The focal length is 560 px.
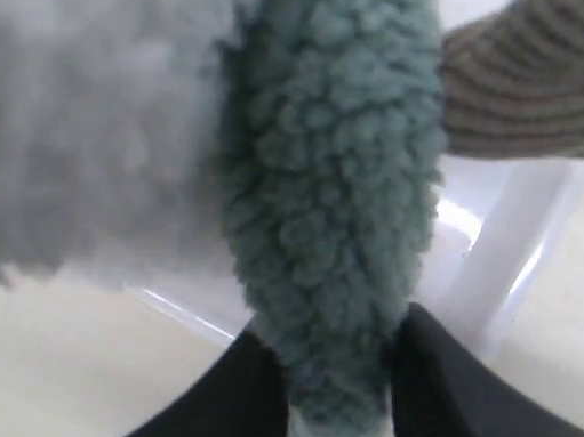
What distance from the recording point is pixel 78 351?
0.669ft

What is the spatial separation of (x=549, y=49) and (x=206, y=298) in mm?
148

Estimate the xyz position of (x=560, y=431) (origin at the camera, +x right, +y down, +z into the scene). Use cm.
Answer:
(3.2, 2.6, 6.7)

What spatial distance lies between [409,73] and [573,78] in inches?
0.86

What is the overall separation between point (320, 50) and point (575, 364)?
0.150 meters

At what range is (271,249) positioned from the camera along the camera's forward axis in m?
0.094

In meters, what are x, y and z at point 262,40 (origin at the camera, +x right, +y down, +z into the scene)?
(-0.004, -0.026, 0.082)

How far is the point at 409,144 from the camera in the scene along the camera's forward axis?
8.5 cm

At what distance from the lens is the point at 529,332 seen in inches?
7.13

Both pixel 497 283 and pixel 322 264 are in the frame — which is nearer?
pixel 322 264

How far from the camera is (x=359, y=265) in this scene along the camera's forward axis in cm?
9.3

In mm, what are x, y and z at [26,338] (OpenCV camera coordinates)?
(-94, 43, 207)

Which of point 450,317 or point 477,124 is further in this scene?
point 450,317

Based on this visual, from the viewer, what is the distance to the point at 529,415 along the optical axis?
0.236 feet

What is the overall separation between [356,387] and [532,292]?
0.099m

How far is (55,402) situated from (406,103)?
0.178m

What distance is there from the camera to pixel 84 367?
0.668 feet

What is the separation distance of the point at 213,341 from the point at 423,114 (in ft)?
0.442

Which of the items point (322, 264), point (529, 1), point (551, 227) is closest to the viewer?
point (529, 1)

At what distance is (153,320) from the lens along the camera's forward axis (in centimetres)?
20.0

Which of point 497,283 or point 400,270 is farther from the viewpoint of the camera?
point 497,283

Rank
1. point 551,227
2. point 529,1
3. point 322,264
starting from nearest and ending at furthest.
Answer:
point 529,1, point 322,264, point 551,227

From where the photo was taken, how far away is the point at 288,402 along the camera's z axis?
0.361 ft
